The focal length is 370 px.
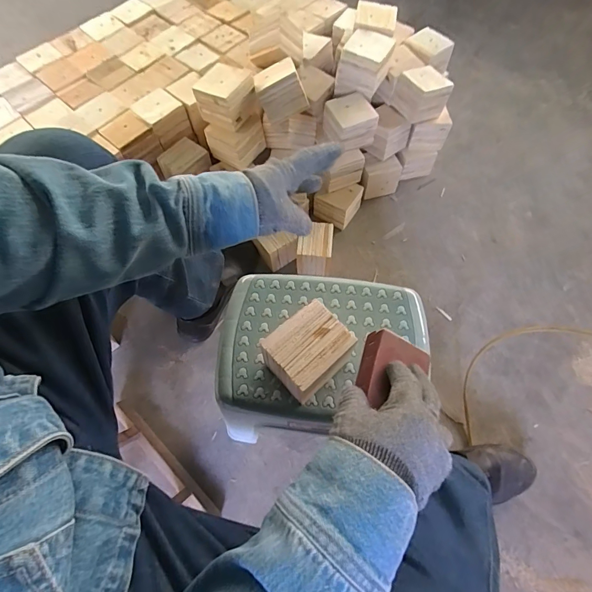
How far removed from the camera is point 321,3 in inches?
44.26

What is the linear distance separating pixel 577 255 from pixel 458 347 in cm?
45.1

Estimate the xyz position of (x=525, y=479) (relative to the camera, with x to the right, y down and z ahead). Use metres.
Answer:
(0.417, 0.334, 0.671)

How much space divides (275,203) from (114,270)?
17.0 centimetres

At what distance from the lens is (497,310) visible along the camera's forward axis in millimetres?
883

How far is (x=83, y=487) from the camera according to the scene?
0.289 metres

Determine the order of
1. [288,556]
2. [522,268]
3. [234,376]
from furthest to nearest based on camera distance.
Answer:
[522,268] → [234,376] → [288,556]

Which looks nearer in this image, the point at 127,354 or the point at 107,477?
the point at 107,477

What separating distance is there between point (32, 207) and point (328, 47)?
0.954 m

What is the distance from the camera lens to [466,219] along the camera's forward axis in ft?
3.326

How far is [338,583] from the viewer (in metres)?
0.242

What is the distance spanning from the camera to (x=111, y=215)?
32.9cm

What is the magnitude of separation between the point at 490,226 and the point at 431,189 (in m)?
0.192

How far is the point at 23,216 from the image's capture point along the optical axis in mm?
292

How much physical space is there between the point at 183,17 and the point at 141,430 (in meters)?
1.148

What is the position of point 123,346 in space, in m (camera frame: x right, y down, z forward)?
(-0.390, 0.113, 0.832)

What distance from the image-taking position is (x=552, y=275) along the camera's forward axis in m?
0.942

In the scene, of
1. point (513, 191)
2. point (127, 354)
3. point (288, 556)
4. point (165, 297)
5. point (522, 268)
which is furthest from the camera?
point (513, 191)

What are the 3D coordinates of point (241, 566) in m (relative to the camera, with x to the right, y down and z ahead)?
(-0.038, 0.188, 0.257)

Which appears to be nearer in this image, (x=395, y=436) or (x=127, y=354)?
(x=395, y=436)

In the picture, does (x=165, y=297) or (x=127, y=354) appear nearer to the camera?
(x=165, y=297)

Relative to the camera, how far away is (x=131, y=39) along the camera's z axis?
1.020 m

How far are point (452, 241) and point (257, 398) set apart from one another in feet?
2.386
